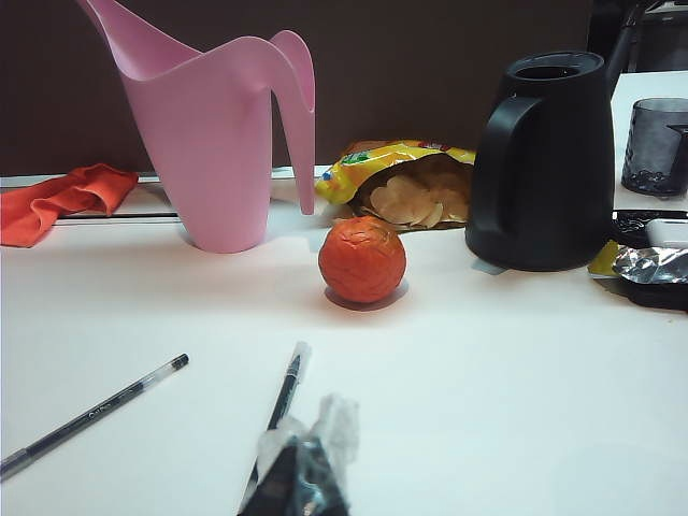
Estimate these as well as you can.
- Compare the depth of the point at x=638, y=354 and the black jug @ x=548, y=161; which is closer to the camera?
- The point at x=638, y=354.
